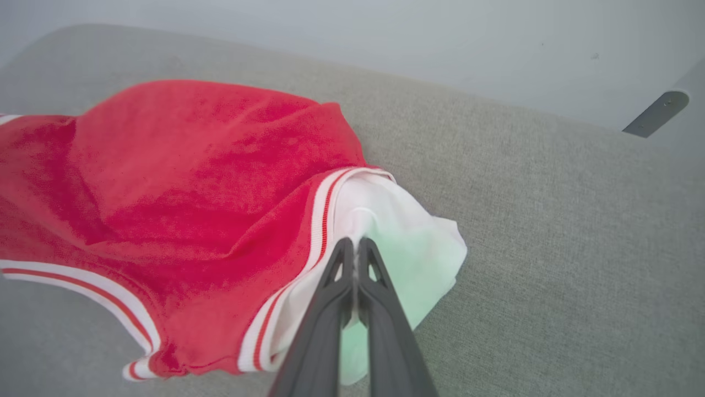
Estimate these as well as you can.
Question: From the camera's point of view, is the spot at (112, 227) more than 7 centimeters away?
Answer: yes

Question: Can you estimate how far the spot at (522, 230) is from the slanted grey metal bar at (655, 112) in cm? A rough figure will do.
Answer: 38 centimeters

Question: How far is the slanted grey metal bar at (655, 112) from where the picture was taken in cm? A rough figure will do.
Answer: 36 centimeters

